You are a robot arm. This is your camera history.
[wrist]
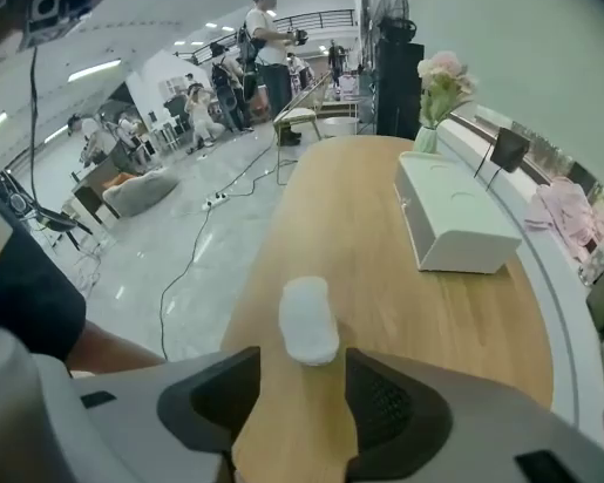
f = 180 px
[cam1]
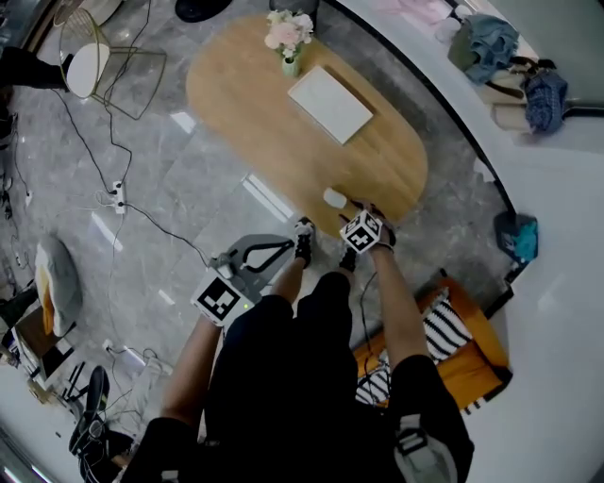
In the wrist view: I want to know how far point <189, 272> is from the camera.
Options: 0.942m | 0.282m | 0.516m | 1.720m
0.942m
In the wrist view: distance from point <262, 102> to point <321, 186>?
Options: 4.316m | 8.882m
4.316m
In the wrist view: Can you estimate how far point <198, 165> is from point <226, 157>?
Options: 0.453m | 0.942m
0.453m
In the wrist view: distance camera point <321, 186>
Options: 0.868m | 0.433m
0.433m
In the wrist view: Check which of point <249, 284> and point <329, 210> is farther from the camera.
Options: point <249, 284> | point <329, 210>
point <329, 210>
